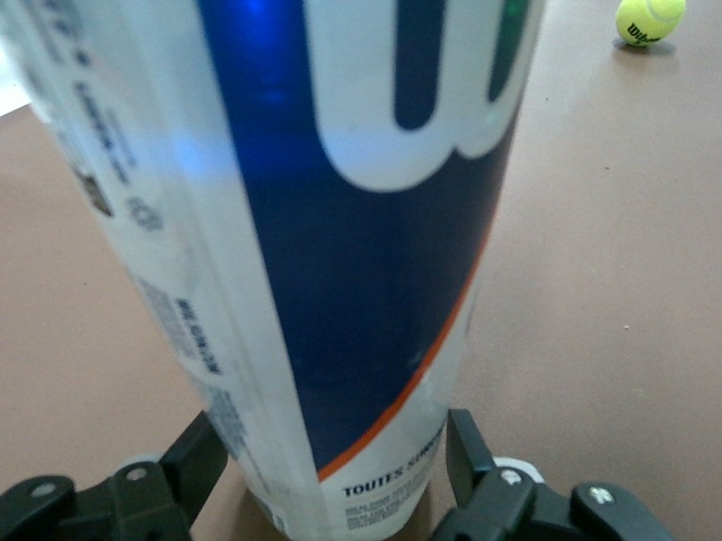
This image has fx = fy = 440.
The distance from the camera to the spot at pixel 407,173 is 6.3 centimetres.
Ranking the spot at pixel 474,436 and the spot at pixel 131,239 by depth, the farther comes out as the spot at pixel 474,436.
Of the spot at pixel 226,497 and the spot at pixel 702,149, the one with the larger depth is the spot at pixel 702,149.
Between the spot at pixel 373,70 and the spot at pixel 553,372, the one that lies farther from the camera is the spot at pixel 553,372.
